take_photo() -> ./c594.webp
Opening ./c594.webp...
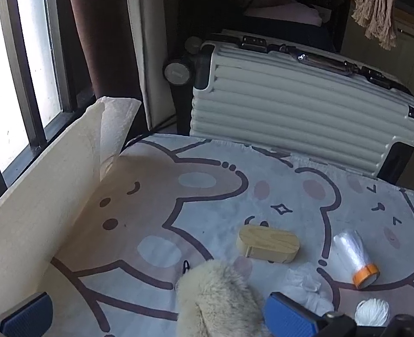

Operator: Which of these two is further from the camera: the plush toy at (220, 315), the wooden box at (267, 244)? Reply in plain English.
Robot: The wooden box is further.
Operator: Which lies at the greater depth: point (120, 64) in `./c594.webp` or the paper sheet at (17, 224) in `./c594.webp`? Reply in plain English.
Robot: Point (120, 64) in `./c594.webp`, I'd say.
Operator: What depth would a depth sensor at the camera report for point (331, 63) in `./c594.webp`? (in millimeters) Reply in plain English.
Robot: It's about 595 mm away.
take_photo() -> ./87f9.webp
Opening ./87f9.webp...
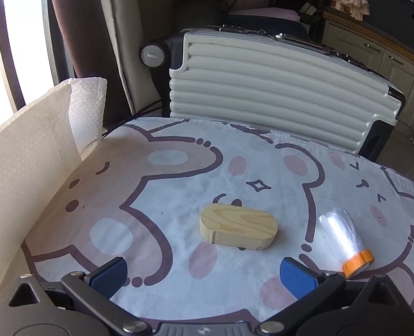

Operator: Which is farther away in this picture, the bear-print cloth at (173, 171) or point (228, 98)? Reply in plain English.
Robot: Probably point (228, 98).
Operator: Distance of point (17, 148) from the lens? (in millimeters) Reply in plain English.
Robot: Close to 230 mm.
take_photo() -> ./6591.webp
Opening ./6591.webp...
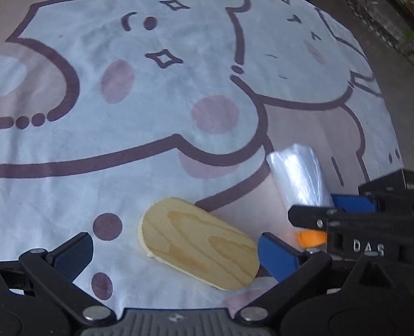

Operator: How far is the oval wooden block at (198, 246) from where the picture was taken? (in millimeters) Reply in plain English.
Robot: 172 mm or so.
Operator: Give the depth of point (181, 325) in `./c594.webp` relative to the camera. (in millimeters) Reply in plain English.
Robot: It's roughly 322 mm from the lens.
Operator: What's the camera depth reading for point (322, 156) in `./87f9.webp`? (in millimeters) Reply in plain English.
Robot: Depth: 410 mm.
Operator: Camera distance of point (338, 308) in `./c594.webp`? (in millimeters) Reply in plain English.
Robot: Roughly 399 mm from the viewpoint.
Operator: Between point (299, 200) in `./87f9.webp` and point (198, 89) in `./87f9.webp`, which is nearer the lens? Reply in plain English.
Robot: Point (299, 200) in `./87f9.webp`, I think.
